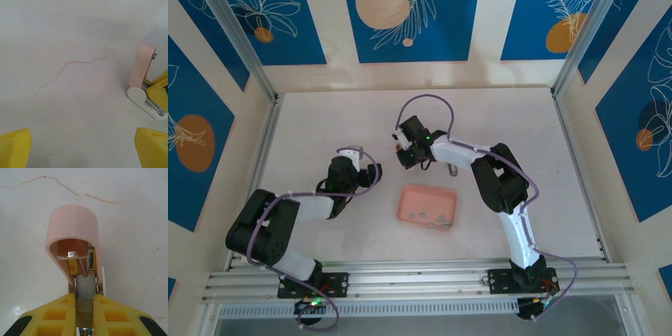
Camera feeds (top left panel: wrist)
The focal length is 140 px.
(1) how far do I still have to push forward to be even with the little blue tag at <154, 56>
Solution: That'd be 0.084 metres.
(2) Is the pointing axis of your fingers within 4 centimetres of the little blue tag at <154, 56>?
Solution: no
